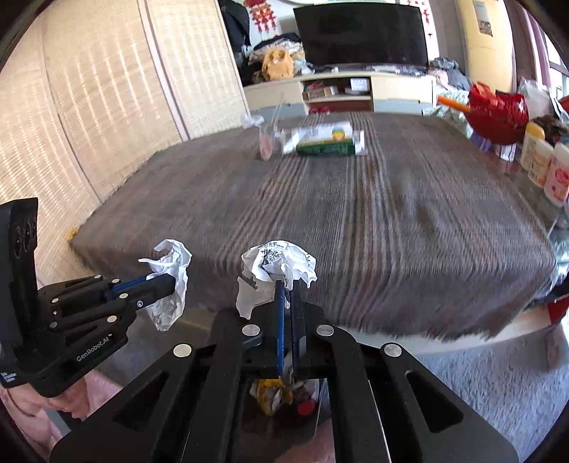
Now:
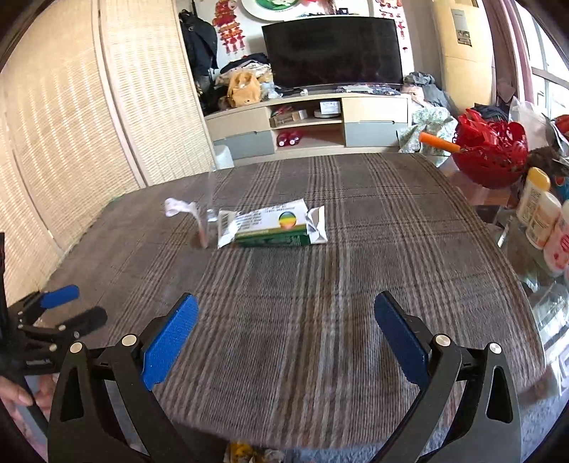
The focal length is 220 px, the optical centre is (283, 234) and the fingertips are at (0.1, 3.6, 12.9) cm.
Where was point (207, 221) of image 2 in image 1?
[272, 136]
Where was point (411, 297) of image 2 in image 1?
[433, 184]
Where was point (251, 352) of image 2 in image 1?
[317, 209]
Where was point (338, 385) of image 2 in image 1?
[389, 226]
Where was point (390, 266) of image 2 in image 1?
[416, 168]
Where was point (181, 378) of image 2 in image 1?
[252, 234]
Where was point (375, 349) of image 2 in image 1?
[412, 207]
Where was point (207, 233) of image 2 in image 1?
[270, 148]
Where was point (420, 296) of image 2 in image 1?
[441, 185]
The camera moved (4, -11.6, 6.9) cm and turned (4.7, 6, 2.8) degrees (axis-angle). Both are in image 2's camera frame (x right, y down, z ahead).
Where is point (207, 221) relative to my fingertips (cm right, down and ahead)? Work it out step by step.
Match in image 1: (272, 136)
Lens distortion: too large to triangulate
Depth ≈ 28.4 cm
Right of the camera ≈ -10.4 cm
Down from the camera ≈ -1.7 cm
From the fingertips = (right, down, depth) − fingertips = (-10.4, -1.7, 28.4) − (0.1, 3.6, 12.9) = (-10.5, -5.3, 15.5) cm
Between the fingers? no
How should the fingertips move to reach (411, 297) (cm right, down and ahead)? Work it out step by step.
Match in image 1: (433, 184)
Lens distortion: too large to triangulate
Depth ≈ 18.5 cm
Right of the camera ≈ 12.7 cm
Down from the camera ≈ 6.3 cm
From the fingertips = (right, down, depth) − fingertips = (12.7, 6.3, 18.5) − (0.1, 3.6, 12.9) = (12.6, 2.7, 5.6) cm
Between the fingers? no
